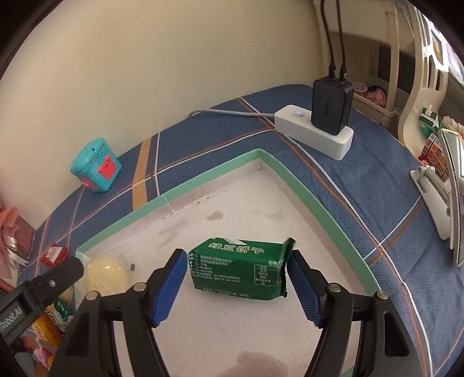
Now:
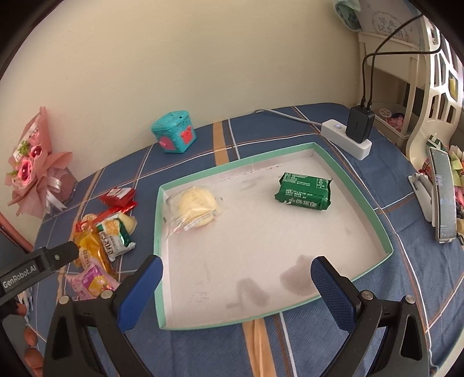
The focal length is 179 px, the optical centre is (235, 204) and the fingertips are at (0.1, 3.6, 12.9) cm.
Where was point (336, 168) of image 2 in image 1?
[299, 190]
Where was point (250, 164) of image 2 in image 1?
[166, 205]
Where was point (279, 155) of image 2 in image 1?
[209, 181]
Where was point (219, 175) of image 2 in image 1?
[131, 227]
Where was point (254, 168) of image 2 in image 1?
[173, 208]
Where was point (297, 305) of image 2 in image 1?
out of view
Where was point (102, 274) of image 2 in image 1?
[52, 354]
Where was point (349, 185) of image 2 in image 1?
[322, 218]
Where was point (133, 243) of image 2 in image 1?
[71, 317]
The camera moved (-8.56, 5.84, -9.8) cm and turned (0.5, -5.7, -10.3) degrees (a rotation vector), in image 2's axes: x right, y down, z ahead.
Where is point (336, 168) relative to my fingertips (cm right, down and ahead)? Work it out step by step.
In image 1: (299, 190)
Lens distortion: too large to triangulate
Depth by eye ~ 25.1 cm
Right of the camera ~ 16.4 cm
Down from the camera ~ -5.7 cm
From the fingertips = (right, down, depth) - fingertips = (16.4, -5.7, 25.1) - (0.1, 3.6, 12.9) = (16.3, -9.3, 12.2) cm
Would closing now pinch that exact spot? no
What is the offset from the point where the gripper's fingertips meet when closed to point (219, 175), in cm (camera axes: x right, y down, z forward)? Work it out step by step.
In image 1: (131, 227)
Lens distortion: too large to triangulate
Depth by eye ~ 30.5 cm
Right of the camera = (x - centre x) * depth / focal length = (219 - 235) * 30.5 / 179 = -2.7 cm
Down from the camera = (y - centre y) * depth / focal length = (175 - 204) * 30.5 / 179 = -4.9 cm
From the fingertips = (right, down, depth) - fingertips = (-2.7, -4.9, 30.5) - (0.1, 3.6, 12.9) = (-2.8, -8.5, 17.6) cm
Would closing now pinch that exact spot? no
